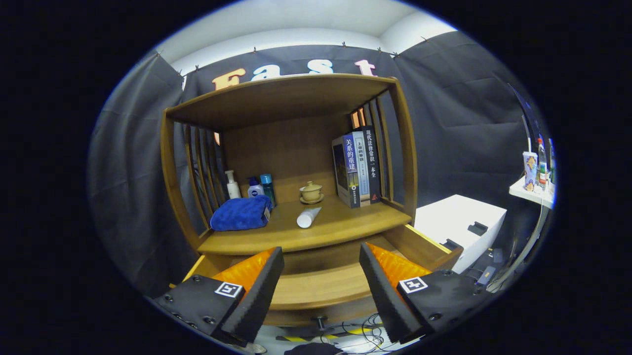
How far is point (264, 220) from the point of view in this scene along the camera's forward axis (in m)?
0.425

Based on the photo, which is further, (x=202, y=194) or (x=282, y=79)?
(x=202, y=194)

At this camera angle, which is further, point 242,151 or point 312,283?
point 242,151

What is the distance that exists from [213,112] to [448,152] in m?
1.503

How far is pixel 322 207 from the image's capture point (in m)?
0.524

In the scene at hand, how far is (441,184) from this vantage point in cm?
110.5

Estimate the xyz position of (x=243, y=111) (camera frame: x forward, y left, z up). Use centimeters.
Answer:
(39.7, 23.1, 24.9)

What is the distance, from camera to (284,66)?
3.066ft

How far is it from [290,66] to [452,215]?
5.186 ft

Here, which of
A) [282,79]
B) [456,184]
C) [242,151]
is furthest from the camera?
[456,184]

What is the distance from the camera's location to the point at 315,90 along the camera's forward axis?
347 mm

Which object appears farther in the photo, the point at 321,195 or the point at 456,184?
the point at 456,184

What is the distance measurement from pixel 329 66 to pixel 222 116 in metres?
1.121

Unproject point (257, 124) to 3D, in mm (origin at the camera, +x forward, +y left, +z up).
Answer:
(578, 254, 273)

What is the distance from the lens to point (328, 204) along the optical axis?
0.545 metres

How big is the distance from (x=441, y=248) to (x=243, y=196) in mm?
693

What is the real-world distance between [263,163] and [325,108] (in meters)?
0.338

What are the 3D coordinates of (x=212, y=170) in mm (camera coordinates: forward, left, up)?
(501, 398, 56)

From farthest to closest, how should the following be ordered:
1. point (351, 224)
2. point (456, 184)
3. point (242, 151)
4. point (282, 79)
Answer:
point (456, 184)
point (242, 151)
point (351, 224)
point (282, 79)

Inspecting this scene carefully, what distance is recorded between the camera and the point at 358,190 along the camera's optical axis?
47.2cm

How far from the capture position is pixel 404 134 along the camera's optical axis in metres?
0.336

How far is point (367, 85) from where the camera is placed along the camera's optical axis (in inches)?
12.73

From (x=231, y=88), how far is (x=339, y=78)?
0.240 m
